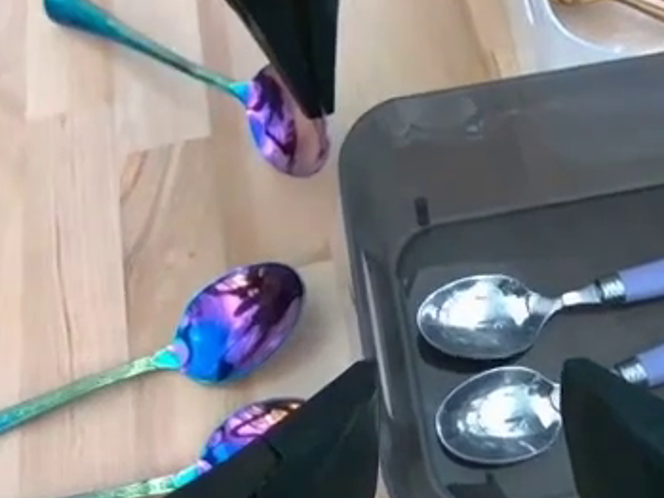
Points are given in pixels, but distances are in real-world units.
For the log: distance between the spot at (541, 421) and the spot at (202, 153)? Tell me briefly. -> Approximately 0.198 metres.
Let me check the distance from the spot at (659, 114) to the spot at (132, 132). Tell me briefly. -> Close to 0.241 metres.
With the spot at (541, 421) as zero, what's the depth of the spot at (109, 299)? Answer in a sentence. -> It's 0.067 metres deeper.
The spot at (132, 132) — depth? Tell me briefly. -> Around 0.321 metres.
